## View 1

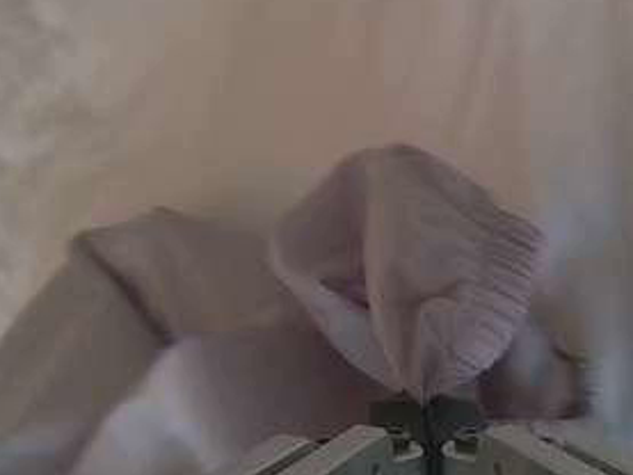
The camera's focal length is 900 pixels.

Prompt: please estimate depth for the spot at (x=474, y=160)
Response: 34.1 centimetres

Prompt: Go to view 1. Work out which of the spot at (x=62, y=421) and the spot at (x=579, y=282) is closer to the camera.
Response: The spot at (x=579, y=282)

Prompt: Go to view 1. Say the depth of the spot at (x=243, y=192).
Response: 50.0 centimetres

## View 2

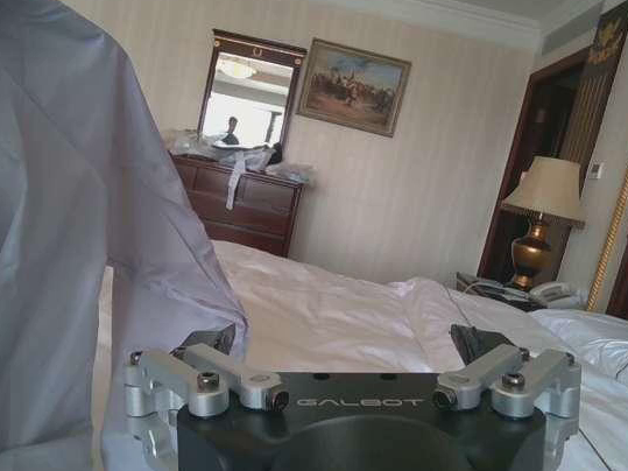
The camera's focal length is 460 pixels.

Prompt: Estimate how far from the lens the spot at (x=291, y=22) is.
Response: 360.5 centimetres

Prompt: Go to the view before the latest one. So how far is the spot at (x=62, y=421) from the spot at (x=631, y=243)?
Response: 28.5 centimetres

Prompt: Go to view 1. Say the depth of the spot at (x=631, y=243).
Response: 27.8 centimetres

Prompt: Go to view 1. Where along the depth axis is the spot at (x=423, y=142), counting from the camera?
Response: 36.7 centimetres

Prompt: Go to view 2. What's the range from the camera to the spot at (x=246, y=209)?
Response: 331.9 centimetres

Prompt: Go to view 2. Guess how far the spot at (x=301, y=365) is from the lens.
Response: 89.2 centimetres

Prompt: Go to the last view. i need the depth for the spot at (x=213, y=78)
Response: 362.0 centimetres

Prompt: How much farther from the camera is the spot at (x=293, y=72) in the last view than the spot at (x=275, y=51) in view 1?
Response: 312.2 centimetres

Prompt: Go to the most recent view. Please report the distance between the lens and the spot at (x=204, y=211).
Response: 331.5 centimetres

